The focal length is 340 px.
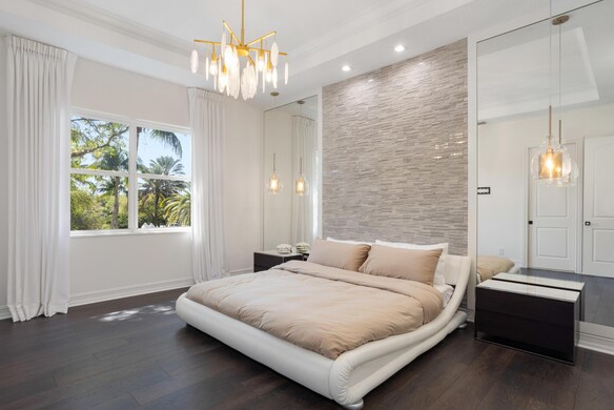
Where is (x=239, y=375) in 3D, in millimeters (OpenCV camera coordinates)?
(-460, 1157, 2273)

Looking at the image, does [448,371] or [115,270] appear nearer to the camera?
[448,371]

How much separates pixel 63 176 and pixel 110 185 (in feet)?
1.99

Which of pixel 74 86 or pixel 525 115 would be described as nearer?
pixel 525 115

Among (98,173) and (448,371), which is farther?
(98,173)

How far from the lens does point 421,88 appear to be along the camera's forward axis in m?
3.78

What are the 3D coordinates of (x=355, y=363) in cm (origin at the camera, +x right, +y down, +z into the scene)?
(27, 89, 189)

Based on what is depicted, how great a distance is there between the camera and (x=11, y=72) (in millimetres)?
3371

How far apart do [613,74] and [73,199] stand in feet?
17.6

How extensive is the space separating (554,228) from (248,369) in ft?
9.08

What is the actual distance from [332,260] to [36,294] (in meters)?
3.12

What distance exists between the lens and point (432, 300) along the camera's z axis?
2755 millimetres

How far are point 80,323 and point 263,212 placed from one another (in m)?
3.03

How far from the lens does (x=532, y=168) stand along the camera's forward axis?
3.01 meters

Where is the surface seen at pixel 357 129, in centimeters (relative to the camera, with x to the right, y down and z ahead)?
(65, -97, 437)

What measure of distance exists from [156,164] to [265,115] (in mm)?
2007

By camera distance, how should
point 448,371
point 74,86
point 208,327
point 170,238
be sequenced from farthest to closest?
point 170,238 → point 74,86 → point 208,327 → point 448,371

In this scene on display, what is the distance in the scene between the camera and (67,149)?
12.3 ft

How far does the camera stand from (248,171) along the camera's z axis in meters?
5.60

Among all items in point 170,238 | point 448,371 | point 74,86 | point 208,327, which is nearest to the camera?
point 448,371

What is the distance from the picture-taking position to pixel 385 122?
4102 millimetres

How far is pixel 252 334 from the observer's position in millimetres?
2386

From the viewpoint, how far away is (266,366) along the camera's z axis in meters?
2.38
